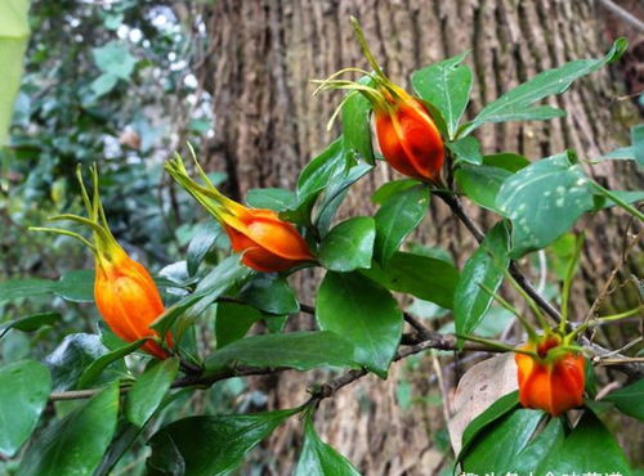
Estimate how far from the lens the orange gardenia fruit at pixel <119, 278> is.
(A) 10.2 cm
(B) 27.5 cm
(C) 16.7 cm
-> B
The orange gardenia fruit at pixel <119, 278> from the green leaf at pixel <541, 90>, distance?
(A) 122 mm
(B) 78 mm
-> A
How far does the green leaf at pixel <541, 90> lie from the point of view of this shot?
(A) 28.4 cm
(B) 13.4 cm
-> A
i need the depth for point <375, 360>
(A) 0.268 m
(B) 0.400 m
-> A
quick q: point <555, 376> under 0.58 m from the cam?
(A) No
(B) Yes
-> B
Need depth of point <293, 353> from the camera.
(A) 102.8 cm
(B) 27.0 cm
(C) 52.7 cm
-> B
